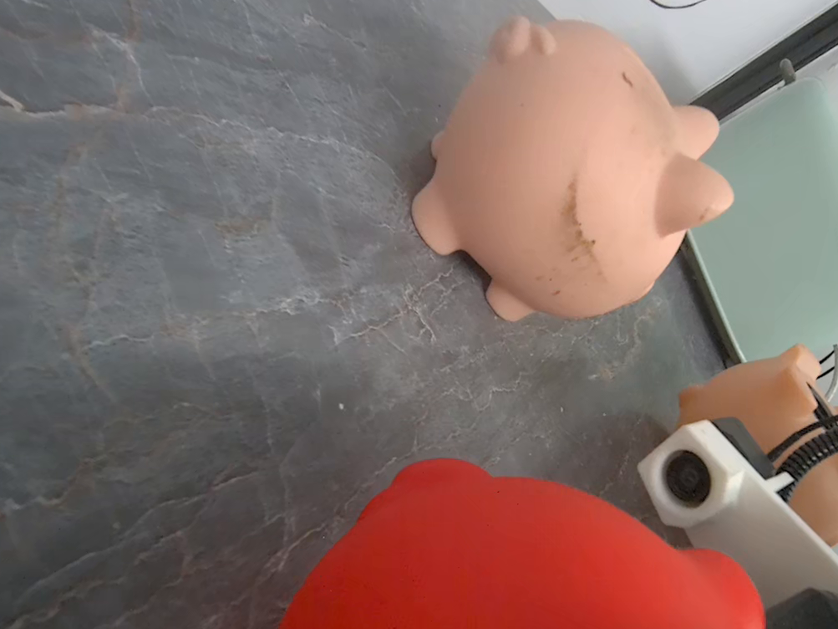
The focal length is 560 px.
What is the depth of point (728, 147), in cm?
52.8
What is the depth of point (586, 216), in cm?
21.3
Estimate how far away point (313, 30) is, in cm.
23.2
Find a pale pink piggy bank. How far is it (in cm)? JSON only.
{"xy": [571, 187], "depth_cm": 20.7}
